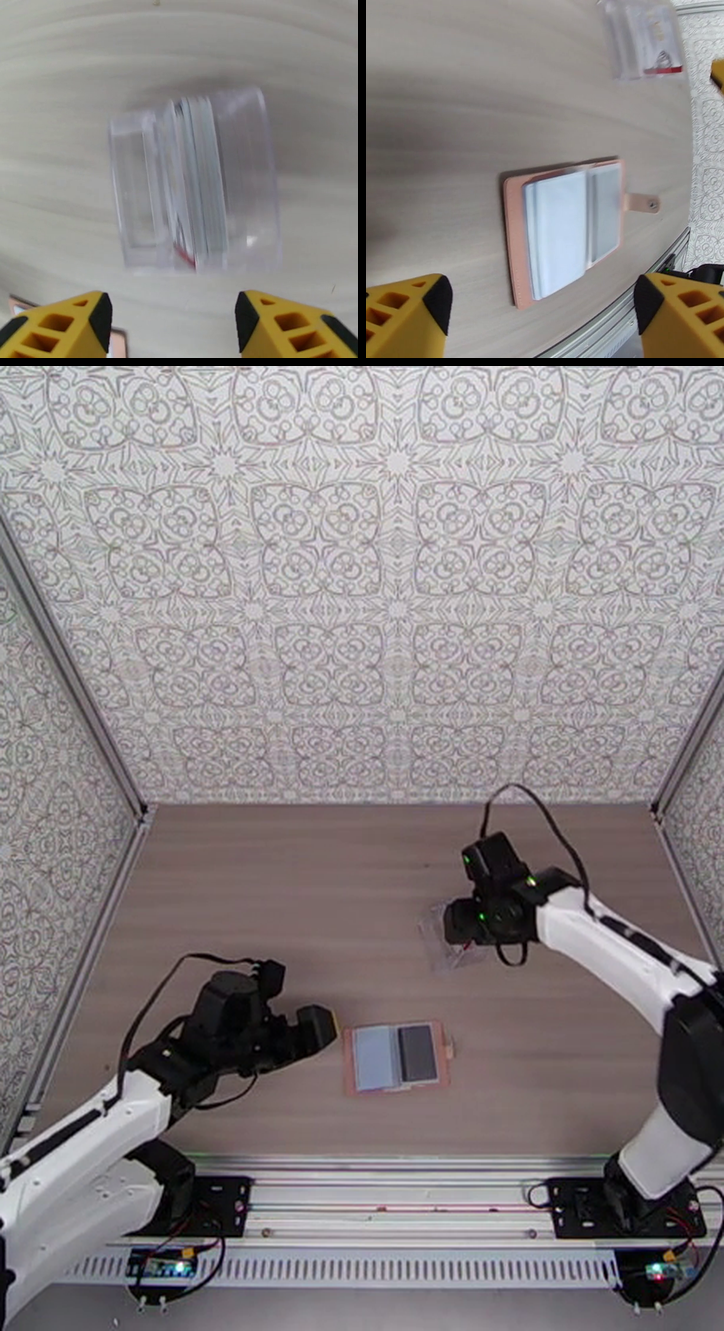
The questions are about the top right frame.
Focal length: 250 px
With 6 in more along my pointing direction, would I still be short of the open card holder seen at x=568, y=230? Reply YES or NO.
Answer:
NO.
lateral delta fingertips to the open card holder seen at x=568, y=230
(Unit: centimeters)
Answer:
2.6 right
